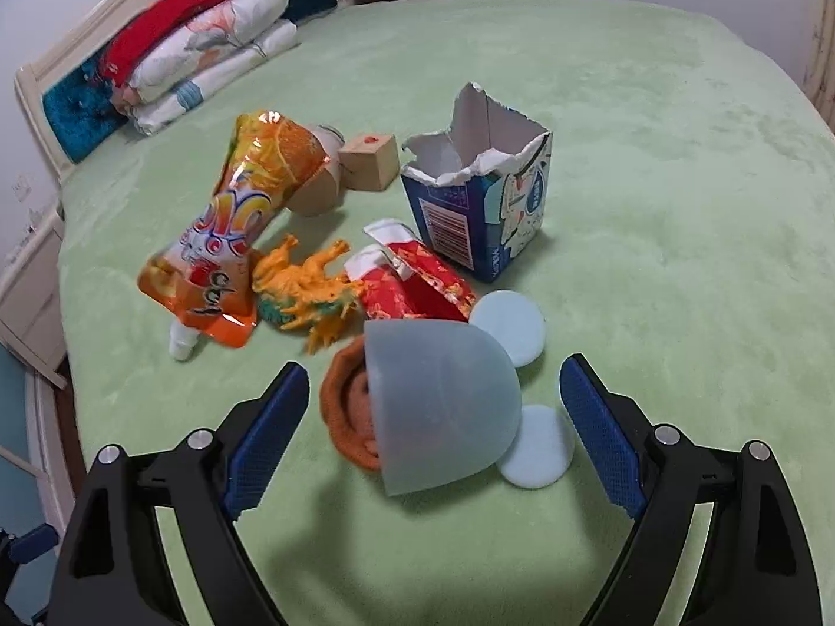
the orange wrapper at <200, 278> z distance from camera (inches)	7
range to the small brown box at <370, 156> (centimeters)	26
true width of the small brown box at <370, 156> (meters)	0.05
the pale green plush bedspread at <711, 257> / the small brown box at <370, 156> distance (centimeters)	24
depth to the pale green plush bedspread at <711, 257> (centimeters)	16
